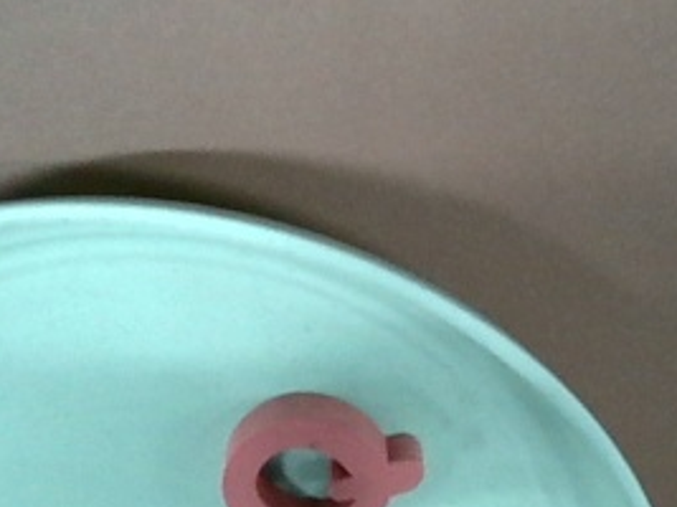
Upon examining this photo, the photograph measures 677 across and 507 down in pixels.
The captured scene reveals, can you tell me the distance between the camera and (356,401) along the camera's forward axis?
18.8 cm

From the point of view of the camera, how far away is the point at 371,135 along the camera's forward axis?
6.66 inches

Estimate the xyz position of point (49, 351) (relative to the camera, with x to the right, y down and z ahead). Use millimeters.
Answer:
(-54, 19, 187)

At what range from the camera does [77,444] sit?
19.8 cm

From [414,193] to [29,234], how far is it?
67 millimetres

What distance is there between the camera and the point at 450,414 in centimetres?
18.7

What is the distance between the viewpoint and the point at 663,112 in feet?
0.54

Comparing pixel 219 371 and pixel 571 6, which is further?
pixel 219 371

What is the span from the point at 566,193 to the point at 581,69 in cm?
2.2

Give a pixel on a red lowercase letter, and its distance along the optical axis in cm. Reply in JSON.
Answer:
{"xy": [308, 475], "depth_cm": 19.4}

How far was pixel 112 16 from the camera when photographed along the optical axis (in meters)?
0.16

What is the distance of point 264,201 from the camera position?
0.18 meters

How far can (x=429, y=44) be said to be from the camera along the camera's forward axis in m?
0.16

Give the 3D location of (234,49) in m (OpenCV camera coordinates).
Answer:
(-0.017, -0.033, 0.164)

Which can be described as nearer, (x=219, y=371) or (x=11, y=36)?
(x=11, y=36)

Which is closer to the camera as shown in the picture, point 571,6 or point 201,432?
point 571,6

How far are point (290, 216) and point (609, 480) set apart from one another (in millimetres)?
73

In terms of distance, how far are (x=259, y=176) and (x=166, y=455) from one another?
0.06 metres
